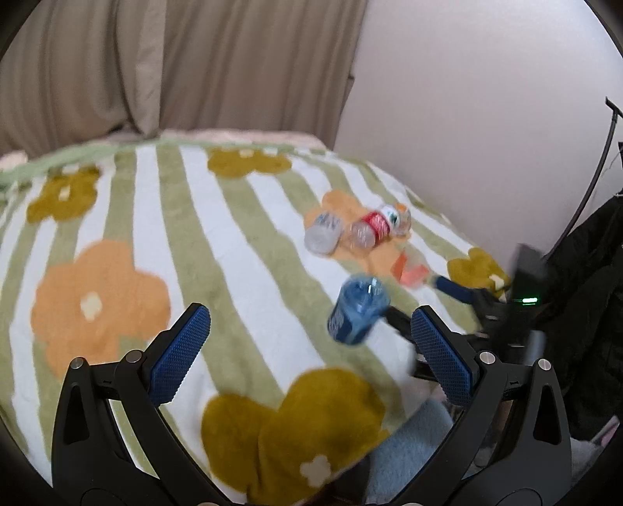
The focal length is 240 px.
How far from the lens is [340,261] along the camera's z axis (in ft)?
1.544

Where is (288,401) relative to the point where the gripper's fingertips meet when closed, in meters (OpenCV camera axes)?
(-0.027, 0.150, 0.122)

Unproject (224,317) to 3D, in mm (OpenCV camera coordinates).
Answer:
(-126, 97, 327)

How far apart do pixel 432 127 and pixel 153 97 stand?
1033mm

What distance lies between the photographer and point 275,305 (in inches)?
14.35

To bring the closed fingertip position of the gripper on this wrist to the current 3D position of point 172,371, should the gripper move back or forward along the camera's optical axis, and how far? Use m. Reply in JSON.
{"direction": "back", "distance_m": 0.058}

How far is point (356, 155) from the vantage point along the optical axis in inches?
45.68

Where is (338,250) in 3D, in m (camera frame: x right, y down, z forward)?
(0.057, -0.002, 0.493)

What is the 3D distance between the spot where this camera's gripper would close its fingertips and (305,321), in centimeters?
23.3

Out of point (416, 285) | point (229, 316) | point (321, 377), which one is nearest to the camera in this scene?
point (321, 377)

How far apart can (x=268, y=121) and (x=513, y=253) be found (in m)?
1.231

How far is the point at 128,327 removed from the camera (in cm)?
26.2

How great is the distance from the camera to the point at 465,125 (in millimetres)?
637

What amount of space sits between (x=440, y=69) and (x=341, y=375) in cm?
104.7

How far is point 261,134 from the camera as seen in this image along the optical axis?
1080 mm

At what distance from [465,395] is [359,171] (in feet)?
2.530

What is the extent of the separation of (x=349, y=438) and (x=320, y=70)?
1.411 metres

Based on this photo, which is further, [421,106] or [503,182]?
[421,106]

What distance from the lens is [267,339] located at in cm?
31.4

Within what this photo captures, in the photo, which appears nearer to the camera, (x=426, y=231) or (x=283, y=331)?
(x=283, y=331)

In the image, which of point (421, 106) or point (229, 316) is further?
point (421, 106)

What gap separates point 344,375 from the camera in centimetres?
29.5

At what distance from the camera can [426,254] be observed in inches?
21.54

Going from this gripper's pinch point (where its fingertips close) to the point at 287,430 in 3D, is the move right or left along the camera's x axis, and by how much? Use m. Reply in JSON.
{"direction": "left", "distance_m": 0.028}

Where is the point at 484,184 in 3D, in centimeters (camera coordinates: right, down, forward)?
(58.8, -22.6, 63.9)

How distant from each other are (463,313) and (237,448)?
477 millimetres

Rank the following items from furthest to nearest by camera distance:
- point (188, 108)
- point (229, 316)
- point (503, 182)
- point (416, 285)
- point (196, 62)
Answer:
1. point (188, 108)
2. point (196, 62)
3. point (503, 182)
4. point (416, 285)
5. point (229, 316)
